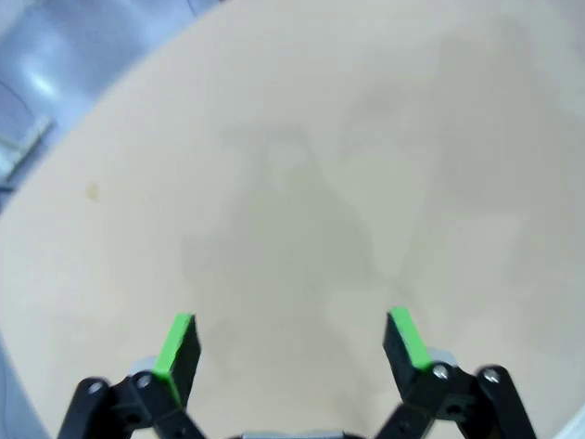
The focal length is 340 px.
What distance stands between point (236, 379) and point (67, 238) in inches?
9.32

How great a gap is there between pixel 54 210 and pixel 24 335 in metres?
0.17

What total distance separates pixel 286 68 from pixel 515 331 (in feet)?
1.07

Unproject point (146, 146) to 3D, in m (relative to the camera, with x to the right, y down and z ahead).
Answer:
(-0.148, -0.075, 0.316)

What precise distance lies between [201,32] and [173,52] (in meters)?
0.04

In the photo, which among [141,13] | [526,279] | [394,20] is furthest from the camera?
[141,13]

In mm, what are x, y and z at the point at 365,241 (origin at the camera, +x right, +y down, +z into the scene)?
(60, 18, 272)

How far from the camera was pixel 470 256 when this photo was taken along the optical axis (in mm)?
258

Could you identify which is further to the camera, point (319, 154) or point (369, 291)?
point (319, 154)

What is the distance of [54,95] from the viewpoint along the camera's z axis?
1.50 m

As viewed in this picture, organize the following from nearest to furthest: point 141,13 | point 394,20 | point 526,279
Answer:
point 526,279 < point 394,20 < point 141,13

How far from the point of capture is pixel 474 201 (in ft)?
0.87

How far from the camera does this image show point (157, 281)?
11.43 inches

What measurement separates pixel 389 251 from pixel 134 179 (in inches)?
9.88

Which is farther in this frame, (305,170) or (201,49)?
(201,49)

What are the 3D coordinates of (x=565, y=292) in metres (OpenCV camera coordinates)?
(0.259, 0.068, 0.237)

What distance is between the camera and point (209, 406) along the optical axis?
0.869 feet

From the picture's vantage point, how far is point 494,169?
266 mm

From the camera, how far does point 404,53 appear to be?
0.29 metres

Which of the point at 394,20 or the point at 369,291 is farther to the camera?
the point at 394,20

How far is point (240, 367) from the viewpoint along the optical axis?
268 mm

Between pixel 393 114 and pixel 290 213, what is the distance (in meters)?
0.13

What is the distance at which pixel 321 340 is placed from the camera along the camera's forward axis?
0.26 meters
